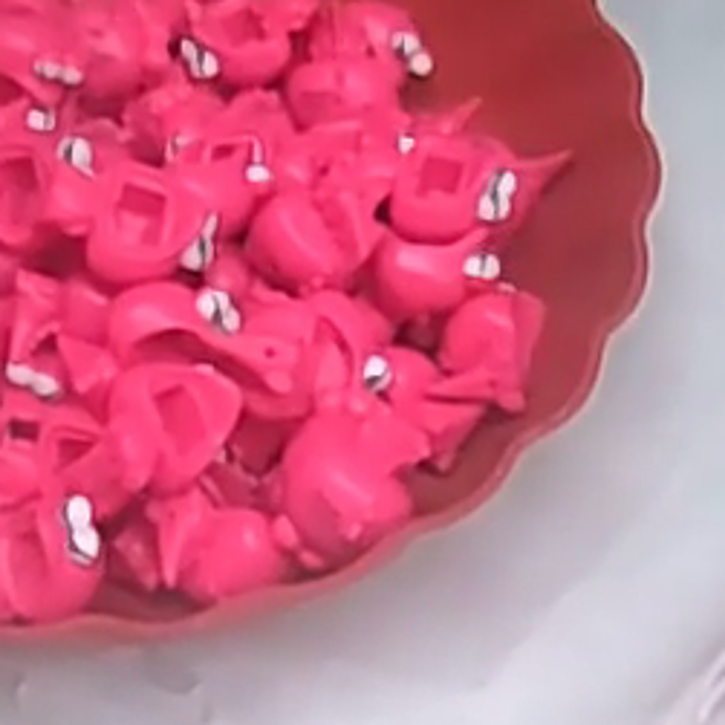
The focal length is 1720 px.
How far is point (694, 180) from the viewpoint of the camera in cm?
43.2

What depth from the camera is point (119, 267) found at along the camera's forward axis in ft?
1.17

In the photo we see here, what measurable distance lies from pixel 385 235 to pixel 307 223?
0.078 feet

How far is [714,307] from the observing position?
41.7 cm

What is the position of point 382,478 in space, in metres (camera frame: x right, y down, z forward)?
(0.004, 0.023, 0.343)

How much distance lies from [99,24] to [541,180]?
11.5 cm

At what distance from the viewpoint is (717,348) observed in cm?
41.2

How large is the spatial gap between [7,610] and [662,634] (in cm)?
13.8

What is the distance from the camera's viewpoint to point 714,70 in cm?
44.2

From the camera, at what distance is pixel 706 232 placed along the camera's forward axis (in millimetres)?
426

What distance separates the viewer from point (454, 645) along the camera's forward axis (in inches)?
14.53

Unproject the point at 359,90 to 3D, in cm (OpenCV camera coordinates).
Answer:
(-0.1, -6.7, 42.6)

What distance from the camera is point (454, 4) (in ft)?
1.47

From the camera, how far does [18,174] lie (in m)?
0.37

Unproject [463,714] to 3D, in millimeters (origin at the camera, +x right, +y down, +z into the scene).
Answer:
(21, 73, 359)
